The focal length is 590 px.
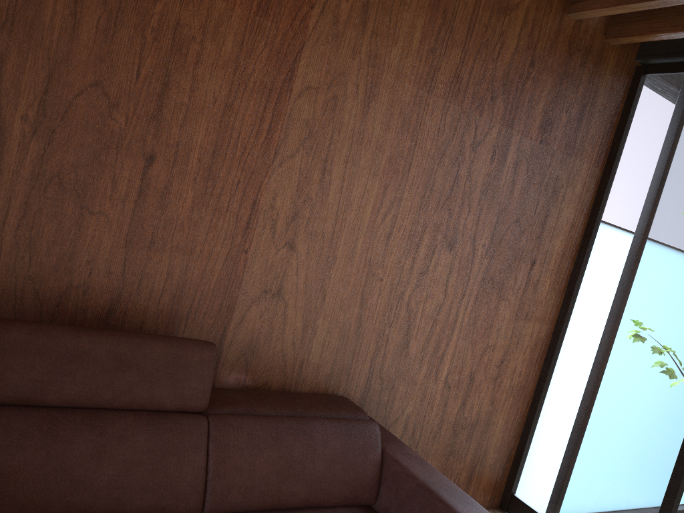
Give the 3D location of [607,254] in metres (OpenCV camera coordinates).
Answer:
(1.20, -0.03, 2.78)

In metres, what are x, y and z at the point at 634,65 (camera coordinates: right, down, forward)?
(1.34, -0.92, 2.81)

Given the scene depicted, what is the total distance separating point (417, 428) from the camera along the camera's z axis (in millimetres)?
2589

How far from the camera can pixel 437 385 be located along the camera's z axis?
8.51ft

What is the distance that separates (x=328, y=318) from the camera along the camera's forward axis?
7.29 ft

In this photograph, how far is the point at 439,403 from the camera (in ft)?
8.61

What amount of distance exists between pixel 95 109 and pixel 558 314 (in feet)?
7.39

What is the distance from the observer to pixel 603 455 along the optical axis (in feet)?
8.58

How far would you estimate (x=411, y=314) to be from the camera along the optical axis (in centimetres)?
243

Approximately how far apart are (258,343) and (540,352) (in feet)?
4.94

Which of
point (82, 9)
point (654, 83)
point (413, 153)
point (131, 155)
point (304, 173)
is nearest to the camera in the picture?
point (82, 9)

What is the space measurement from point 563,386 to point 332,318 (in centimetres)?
130

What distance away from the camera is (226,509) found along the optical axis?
5.62ft

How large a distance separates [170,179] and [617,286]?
2.01 m

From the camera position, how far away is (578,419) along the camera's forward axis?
9.01 feet

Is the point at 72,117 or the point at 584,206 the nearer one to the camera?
the point at 72,117

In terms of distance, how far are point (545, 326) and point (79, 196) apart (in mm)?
2154

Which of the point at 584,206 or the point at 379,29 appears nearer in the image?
the point at 379,29

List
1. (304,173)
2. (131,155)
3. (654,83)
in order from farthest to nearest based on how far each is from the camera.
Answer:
(654,83) > (304,173) > (131,155)

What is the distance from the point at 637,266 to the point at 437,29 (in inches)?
54.4

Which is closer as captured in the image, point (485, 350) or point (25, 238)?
point (25, 238)

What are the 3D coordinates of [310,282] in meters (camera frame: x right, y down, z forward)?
(-0.15, 0.08, 2.15)

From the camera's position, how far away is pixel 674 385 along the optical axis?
2.42 meters
